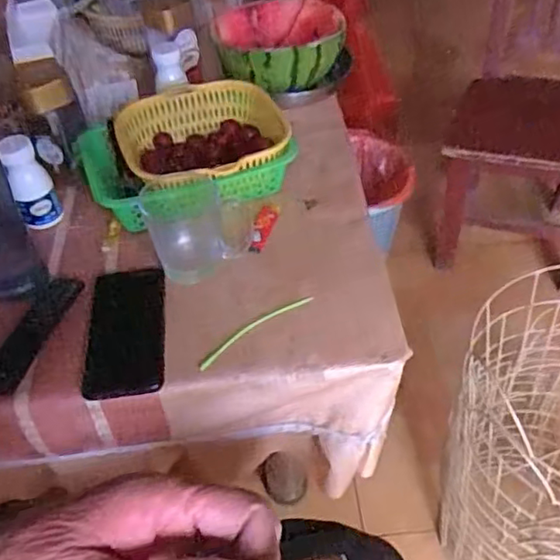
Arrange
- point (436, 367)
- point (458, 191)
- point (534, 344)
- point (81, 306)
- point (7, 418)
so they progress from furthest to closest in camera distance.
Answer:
point (458, 191), point (436, 367), point (534, 344), point (81, 306), point (7, 418)

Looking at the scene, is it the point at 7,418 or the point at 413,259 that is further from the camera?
the point at 413,259

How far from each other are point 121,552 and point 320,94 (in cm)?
77.3

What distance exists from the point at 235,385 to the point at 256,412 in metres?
0.054

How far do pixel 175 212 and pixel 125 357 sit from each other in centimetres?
17.6

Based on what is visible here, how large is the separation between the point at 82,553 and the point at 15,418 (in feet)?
1.340

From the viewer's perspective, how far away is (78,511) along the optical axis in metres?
0.226

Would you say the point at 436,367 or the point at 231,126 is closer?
the point at 231,126

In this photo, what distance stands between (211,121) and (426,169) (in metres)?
0.540

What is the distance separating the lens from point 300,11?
94.2 cm

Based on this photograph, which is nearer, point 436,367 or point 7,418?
point 7,418

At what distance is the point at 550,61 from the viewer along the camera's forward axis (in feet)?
3.850

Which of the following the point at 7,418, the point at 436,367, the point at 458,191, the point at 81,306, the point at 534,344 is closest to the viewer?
the point at 7,418

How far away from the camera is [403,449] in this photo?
3.128 feet

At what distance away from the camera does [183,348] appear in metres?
0.605

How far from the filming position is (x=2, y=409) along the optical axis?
22.88 inches

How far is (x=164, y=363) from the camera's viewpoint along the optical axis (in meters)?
0.591

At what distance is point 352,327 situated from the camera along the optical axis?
24.28 inches

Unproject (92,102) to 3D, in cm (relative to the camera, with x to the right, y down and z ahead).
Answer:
(-29.0, -27.4, 94.8)

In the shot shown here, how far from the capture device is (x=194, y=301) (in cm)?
64.9

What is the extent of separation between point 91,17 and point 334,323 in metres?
0.710

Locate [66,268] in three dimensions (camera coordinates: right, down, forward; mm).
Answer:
(-238, -13, 684)

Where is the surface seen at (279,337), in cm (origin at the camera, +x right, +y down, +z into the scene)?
(-0.1, 5.7, 61.0)
